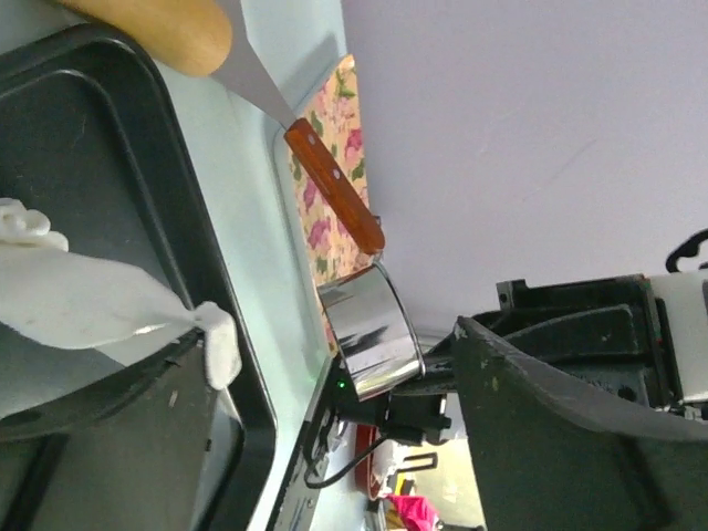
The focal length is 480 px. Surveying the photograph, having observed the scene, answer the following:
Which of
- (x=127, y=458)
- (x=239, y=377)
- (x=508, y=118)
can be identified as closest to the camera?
(x=127, y=458)

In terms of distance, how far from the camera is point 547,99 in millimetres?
606

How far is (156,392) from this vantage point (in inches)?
3.75

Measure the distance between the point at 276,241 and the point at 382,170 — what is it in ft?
1.194

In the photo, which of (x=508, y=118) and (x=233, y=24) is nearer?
(x=233, y=24)

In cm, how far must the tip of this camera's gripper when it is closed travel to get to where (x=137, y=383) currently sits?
6.9

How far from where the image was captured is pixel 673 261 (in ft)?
0.987

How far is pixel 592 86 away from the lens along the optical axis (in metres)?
0.582

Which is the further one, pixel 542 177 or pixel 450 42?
pixel 542 177

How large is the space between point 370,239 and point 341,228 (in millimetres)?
226

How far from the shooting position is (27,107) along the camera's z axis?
0.590 feet

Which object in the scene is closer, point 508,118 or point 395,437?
point 395,437

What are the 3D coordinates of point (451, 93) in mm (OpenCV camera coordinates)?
(129, -227, 630)

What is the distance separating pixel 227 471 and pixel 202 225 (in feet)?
0.703

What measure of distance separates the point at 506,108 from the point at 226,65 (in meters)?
0.436

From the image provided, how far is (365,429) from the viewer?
0.775 m

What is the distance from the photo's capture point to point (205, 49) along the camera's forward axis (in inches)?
9.05

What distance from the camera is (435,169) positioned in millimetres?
718

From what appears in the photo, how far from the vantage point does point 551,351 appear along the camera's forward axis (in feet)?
0.773

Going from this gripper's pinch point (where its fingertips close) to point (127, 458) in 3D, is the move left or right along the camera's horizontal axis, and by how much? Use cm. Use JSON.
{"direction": "left", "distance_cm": 3.5}

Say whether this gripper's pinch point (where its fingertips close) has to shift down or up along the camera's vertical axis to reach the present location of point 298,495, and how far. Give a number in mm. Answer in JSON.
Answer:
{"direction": "down", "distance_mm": 239}

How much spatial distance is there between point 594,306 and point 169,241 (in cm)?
23.0

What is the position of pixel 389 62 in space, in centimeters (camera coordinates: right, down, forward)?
(4.6, -26.4, 61.8)

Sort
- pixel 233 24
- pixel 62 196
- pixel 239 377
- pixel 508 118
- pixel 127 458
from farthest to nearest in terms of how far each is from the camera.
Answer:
pixel 508 118 → pixel 239 377 → pixel 233 24 → pixel 62 196 → pixel 127 458

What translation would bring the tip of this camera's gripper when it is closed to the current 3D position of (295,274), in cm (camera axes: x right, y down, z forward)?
(-5.3, -1.0, 32.8)

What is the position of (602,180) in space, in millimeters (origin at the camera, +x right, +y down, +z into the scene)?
(344, -117, 664)
